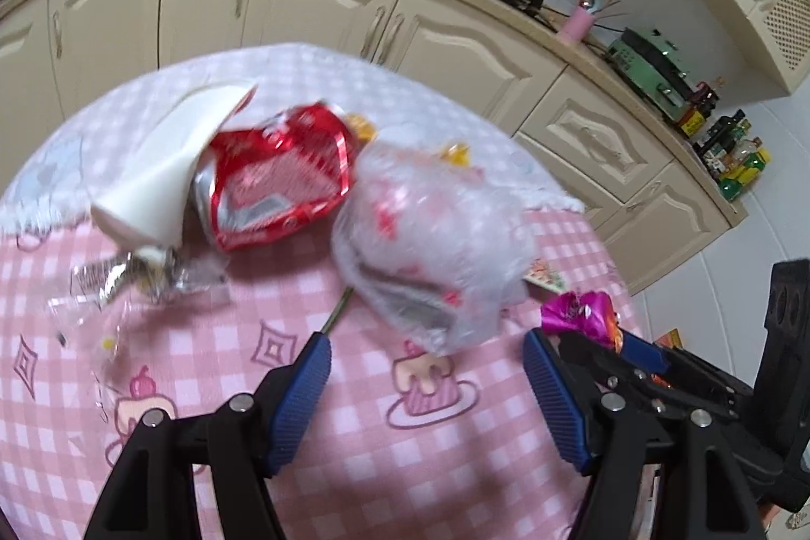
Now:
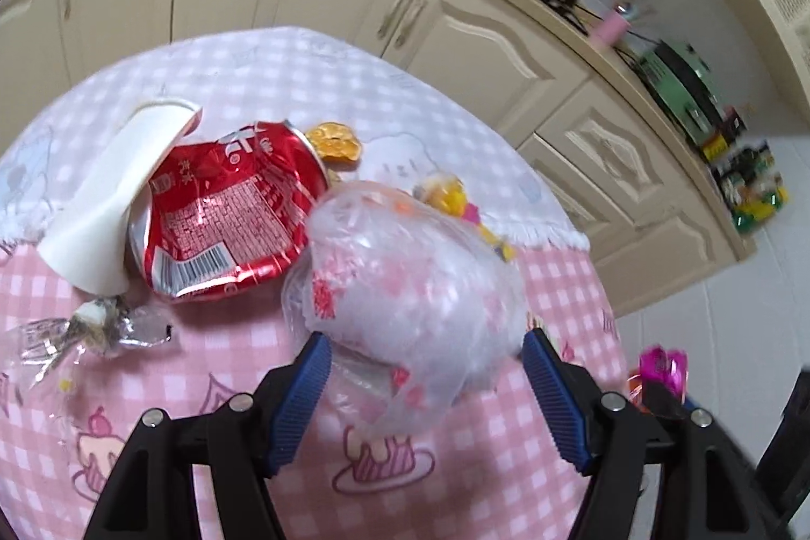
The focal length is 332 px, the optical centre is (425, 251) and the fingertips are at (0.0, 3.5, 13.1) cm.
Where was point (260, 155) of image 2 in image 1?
[300, 129]
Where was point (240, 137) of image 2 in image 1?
[277, 121]
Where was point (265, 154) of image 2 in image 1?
[305, 127]
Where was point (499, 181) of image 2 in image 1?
[495, 157]
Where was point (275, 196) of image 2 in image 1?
[317, 158]
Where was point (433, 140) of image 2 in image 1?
[433, 127]
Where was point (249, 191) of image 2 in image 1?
[293, 158]
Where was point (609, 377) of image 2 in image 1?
[623, 318]
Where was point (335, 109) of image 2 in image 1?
[346, 106]
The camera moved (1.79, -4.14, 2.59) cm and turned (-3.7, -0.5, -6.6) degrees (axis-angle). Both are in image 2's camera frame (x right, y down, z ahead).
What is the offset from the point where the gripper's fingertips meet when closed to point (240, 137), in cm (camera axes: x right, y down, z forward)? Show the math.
In image 1: (277, 121)
Lens distortion: too large to triangulate
Depth ≈ 14.6 cm
Right of the camera ≈ -9.6 cm
Down from the camera ≈ -5.9 cm
From the fingertips = (right, down, depth) - fingertips = (-9.6, -5.9, 14.6) - (0.0, 3.5, 13.1) = (-9.6, -9.4, 1.5) cm
Between the fingers? no
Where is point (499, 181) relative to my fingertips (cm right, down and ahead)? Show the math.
In image 1: (495, 157)
Lens distortion: small
Corrected for the turn = (495, 157) rotated by (3.7, 0.5, 6.6) degrees = (511, 142)
Parallax in y = 142 - 181 = -39 px
Pixels from centre = 142 - 251 = -109 px
Depth = (focal length × move down - pixels from centre × move ahead) / parallax = (332 × (-4.14) - (-109) × 2.59) / (-39) = (-1374.48 - (-282.31)) / (-39) = -1092.17 / (-39) = 28.0 cm
Right of the camera ≈ 6.5 cm
Down from the camera ≈ -6.0 cm
From the fingertips = (right, down, depth) - fingertips = (6.5, -6.0, 28.0) - (0.0, 3.5, 13.1) = (6.5, -9.5, 14.9) cm
Between the fingers? no
